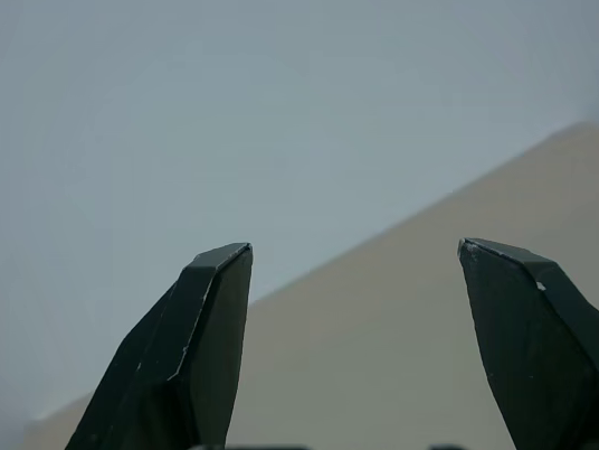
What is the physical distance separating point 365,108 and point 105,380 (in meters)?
0.568

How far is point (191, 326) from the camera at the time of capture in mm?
67

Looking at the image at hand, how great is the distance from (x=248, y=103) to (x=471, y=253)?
514 millimetres

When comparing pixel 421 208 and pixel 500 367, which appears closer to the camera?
pixel 500 367

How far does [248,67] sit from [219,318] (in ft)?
1.736

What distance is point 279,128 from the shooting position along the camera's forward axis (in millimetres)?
591

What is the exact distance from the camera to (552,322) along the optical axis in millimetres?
68

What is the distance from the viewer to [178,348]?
6.4cm

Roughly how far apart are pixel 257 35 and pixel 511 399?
0.539 meters

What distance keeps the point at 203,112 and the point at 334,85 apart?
0.175 meters

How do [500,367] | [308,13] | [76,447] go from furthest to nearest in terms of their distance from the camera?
1. [308,13]
2. [500,367]
3. [76,447]

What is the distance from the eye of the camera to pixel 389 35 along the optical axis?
54.9cm

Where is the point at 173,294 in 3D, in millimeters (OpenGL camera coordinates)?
(-21, -11, -73)

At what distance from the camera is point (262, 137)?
1.952ft

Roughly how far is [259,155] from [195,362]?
0.557 metres

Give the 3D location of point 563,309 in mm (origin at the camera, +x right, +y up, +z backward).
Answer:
(41, -13, -68)

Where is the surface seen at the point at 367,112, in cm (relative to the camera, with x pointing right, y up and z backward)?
(9.1, 15.2, -59.1)

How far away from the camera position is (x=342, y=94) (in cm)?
57.8

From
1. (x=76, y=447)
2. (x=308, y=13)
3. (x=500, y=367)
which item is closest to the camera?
(x=76, y=447)

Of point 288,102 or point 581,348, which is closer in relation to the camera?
point 581,348

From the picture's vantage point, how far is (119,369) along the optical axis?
6.2 centimetres

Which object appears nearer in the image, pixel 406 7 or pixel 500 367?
pixel 500 367

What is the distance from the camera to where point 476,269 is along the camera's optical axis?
0.312 feet
